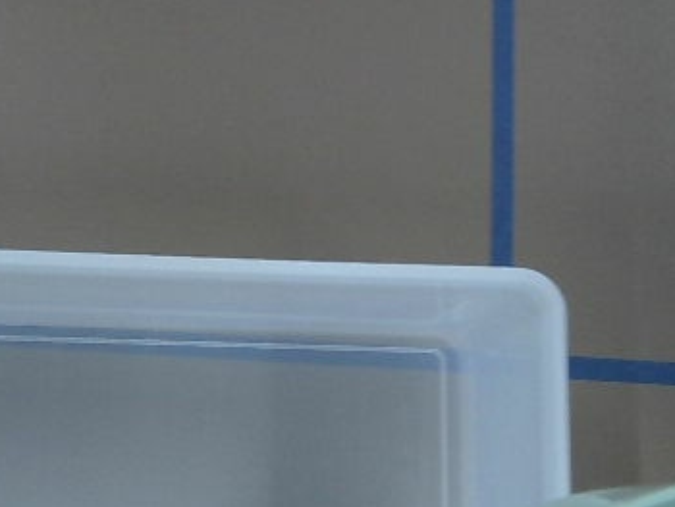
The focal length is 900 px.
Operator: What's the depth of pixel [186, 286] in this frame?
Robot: 11.6 inches.
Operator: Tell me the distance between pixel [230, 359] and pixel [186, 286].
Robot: 3.3 inches.
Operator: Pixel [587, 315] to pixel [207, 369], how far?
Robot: 6.5 inches.
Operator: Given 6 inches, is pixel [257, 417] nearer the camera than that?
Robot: No.
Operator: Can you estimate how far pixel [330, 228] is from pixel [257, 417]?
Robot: 3.4 inches.
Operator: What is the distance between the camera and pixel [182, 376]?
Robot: 14.5 inches.
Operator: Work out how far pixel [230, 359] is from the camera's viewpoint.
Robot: 14.6 inches.
